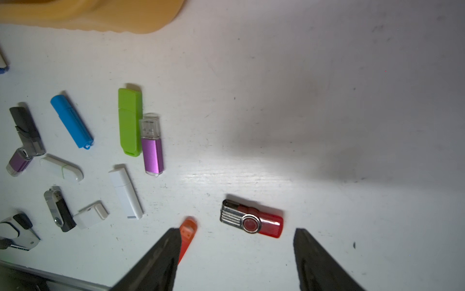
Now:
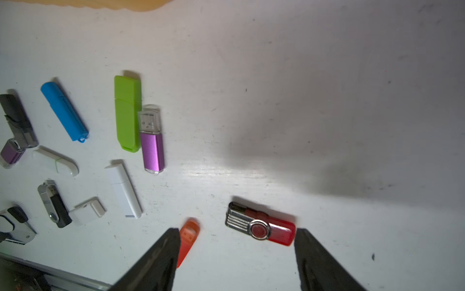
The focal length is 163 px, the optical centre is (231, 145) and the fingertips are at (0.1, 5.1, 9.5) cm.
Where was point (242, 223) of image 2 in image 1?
[235, 218]
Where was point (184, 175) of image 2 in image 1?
[182, 176]
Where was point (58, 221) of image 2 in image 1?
[63, 225]
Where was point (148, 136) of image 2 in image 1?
[148, 141]
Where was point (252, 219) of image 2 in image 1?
[244, 214]
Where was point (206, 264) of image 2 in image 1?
[203, 261]
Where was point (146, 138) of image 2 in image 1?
[147, 143]
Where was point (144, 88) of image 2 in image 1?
[145, 98]
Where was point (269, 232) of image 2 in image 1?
[260, 225]
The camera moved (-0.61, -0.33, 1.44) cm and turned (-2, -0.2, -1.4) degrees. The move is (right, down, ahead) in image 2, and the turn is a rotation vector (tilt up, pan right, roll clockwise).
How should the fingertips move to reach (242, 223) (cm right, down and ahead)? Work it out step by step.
Match in image 1: (235, 218)
Lens distortion: small
With the camera's turn undone = (235, 218) rotated by (2, 0.2, 1.4) degrees = (234, 211)
Disparity in y = 211 − 223 = -12 px
Pixels from centre = 211 − 145 = 66 px
Depth = (focal length × move down − pixels from centre × move ahead) / disparity = (163 × (-0.33) − 66 × 1.44) / (-12) = (-53.79 − 95.04) / (-12) = -148.83 / (-12) = 12.4 cm
Right of the camera ≈ 0.8 cm
Down from the camera ≈ 5.5 cm
Offset = (right, down, depth) − fingertips = (0.8, 5.5, 12.4) − (0.1, 5.1, 9.5) = (0.7, 0.4, 2.9) cm
Between the fingers? no
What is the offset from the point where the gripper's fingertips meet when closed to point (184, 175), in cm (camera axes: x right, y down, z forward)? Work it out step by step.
Match in image 1: (182, 176)
Lens distortion: small
With the camera's turn undone = (182, 176) rotated by (2, 0.2, 1.4) degrees = (182, 169)
Disparity in y = 169 − 175 = -6 px, too small to triangulate
Depth by eye ≈ 14.3 cm
Right of the camera = (x − centre x) × depth / focal length = (184 − 231) × 14.3 / 163 = -4.1 cm
Down from the camera = (y − centre y) × depth / focal length = (175 − 145) × 14.3 / 163 = 2.6 cm
Offset = (right, down, depth) − fingertips = (-4.1, 2.6, 14.3) − (0.1, 5.1, 9.5) = (-4.2, -2.5, 4.8) cm
Between the fingers? no
